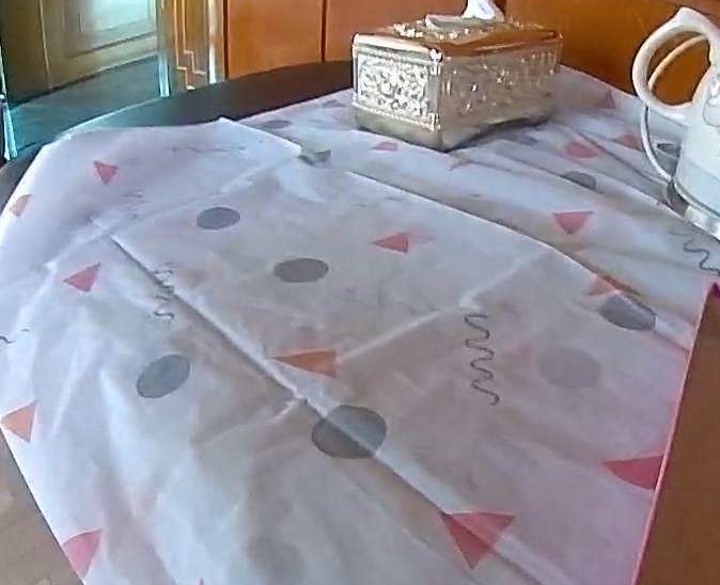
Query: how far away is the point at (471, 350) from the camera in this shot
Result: It's roughly 31.1 centimetres from the lens.
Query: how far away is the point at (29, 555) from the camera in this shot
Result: It's roughly 84.7 centimetres from the lens.
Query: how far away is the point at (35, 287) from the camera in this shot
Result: It's roughly 39.9 centimetres from the lens.
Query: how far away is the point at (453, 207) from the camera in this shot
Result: It's roughly 45.0 centimetres from the lens.
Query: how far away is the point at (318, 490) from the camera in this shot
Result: It's roughly 23.7 centimetres from the lens.
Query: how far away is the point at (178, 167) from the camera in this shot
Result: It's roughly 55.2 centimetres from the lens.
